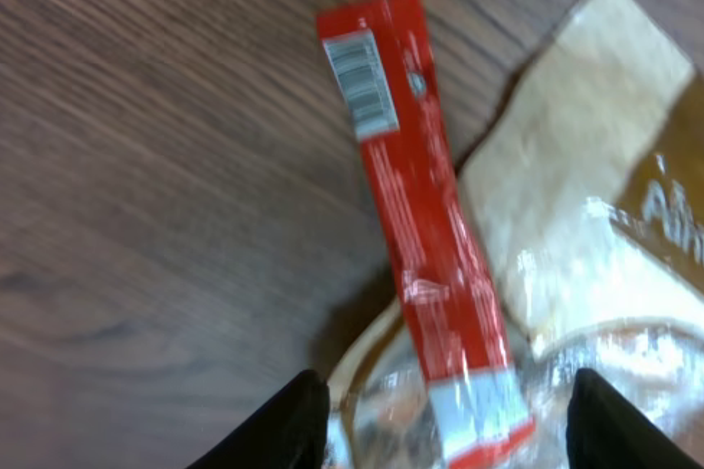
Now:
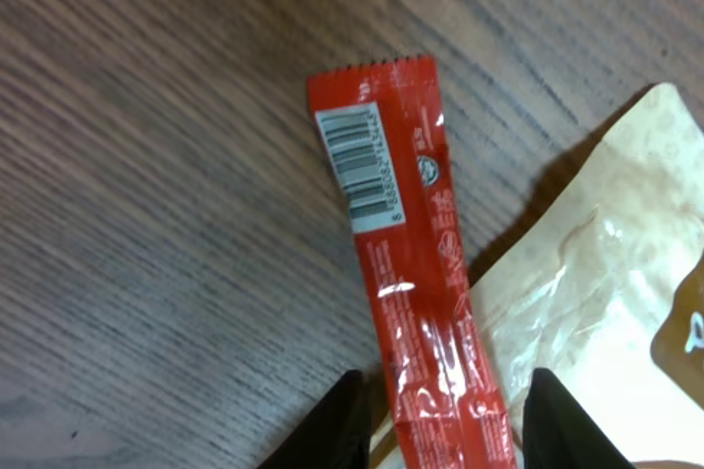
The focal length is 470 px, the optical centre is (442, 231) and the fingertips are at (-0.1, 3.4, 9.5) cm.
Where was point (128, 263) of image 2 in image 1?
[181, 212]
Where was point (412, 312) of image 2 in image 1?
[409, 205]
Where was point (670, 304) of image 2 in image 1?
[624, 177]
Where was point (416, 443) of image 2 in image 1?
[421, 323]
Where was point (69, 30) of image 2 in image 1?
[113, 35]
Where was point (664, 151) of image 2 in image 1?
[617, 46]
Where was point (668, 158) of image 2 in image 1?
[622, 52]
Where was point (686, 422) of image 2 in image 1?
[652, 285]
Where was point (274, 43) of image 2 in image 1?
[259, 19]
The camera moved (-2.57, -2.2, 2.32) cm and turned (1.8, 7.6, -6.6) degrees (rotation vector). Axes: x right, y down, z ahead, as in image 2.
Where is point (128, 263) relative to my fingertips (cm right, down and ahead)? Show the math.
Match in image 1: (181, 212)
Lens distortion: small
With the camera's turn undone = (181, 212) rotated by (-1.8, -7.6, 6.6) degrees = (97, 189)
Shift in y = 189 - 263 = -74 px
Pixels from centre = 189 - 231 = -42 px
Depth = (focal length * move down - pixels from centre * move ahead) / shift = (470 * (-2.2) - (-42) * 2.32) / (-74) = (-1034 - (-97.44)) / (-74) = -936.56 / (-74) = 12.7 cm
Right of the camera = (x - centre x) * depth / focal length = (128 - 442) * 12.7 / 470 = -8.5 cm
Down from the camera = (y - centre y) * depth / focal length = (263 - 231) * 12.7 / 470 = 0.9 cm
Offset = (right, down, depth) - fingertips = (-8.5, 0.9, 12.7) - (-0.1, 3.4, 9.5) = (-8.4, -2.5, 3.2) cm
Is that point where the fingertips would close? no
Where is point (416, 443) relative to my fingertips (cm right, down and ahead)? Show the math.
Match in image 1: (421, 323)
Lens distortion: small
With the camera's turn undone = (421, 323) rotated by (-1.8, -7.6, 6.6) degrees = (346, 333)
Shift in y = 333 - 443 = -110 px
Pixels from centre = 333 - 231 = 102 px
Depth = (focal length * move down - pixels from centre * move ahead) / shift = (470 * (-2.2) - 102 * 2.32) / (-110) = (-1034 - 236.64) / (-110) = -1270.64 / (-110) = 11.6 cm
Right of the camera = (x - centre x) * depth / focal length = (416 - 442) * 11.6 / 470 = -0.6 cm
Down from the camera = (y - centre y) * depth / focal length = (443 - 231) * 11.6 / 470 = 5.2 cm
Offset = (right, down, depth) - fingertips = (-0.6, 5.2, 11.6) - (-0.1, 3.4, 9.5) = (-0.5, 1.8, 2.1) cm
Is that point where the fingertips would close? no
